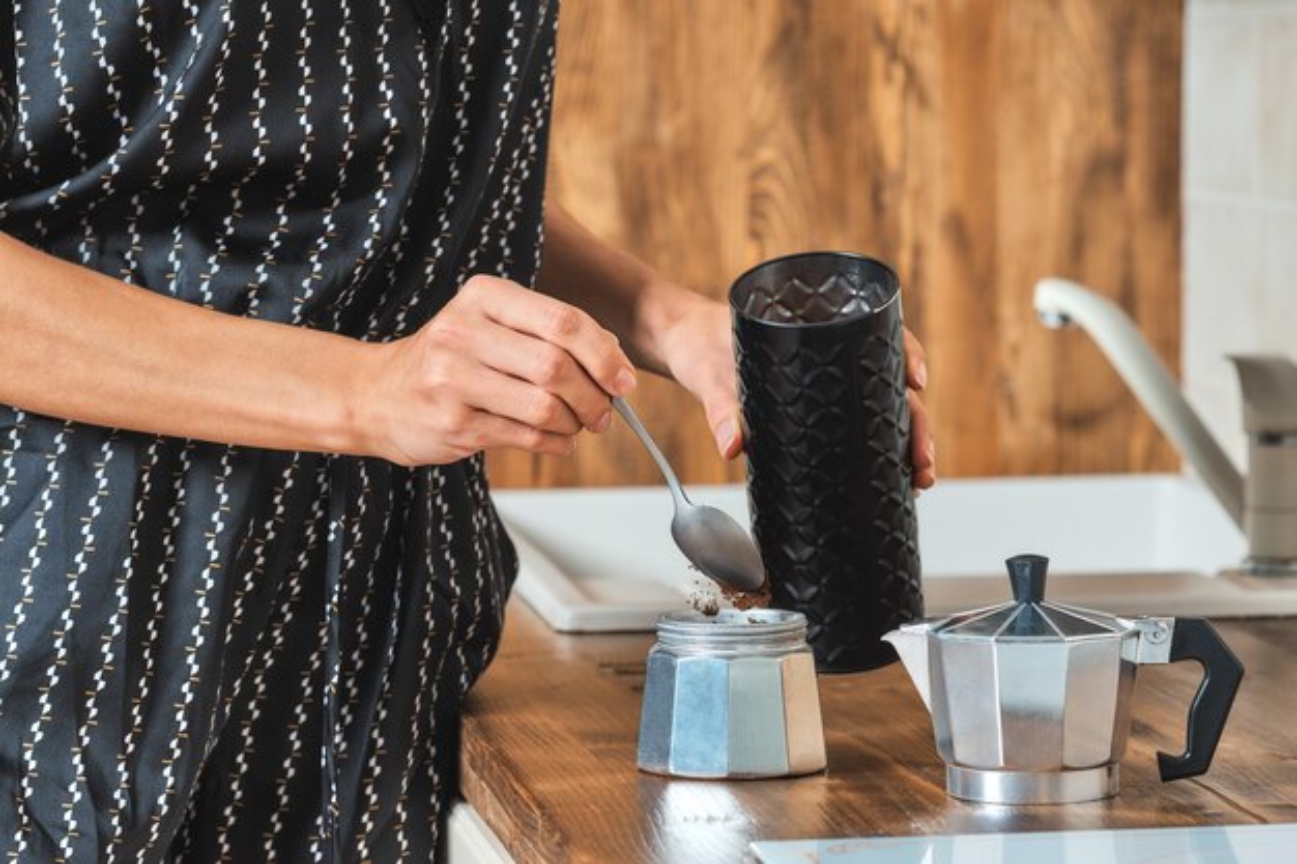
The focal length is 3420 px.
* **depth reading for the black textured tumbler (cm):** 170
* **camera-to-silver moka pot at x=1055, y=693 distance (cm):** 151
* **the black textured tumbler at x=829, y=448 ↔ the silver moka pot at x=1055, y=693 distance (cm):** 24
